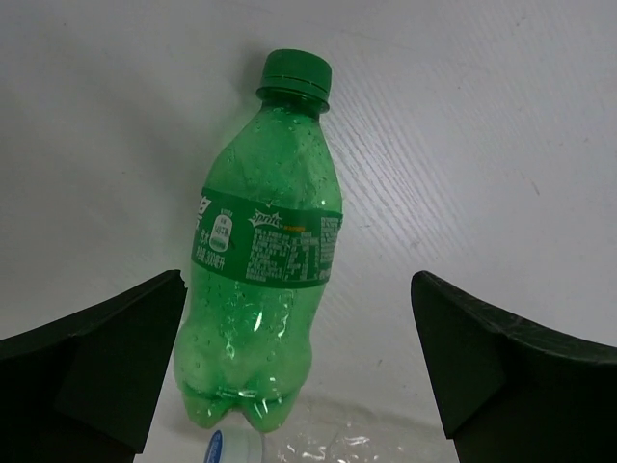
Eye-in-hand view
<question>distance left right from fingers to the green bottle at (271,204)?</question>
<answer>Seen from the wrist camera, the green bottle is offset from the fingertips by 0.9 centimeters left.</answer>
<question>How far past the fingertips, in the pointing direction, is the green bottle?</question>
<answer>Depth-wise, along the approach, the green bottle lies in front of the fingers by 1.6 centimeters.</answer>
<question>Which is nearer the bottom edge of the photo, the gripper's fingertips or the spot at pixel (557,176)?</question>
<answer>The gripper's fingertips are nearer the bottom of the photo than the spot at pixel (557,176).</answer>
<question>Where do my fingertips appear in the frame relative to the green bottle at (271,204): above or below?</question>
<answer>The fingertips appear below the green bottle at (271,204) in the frame.</answer>
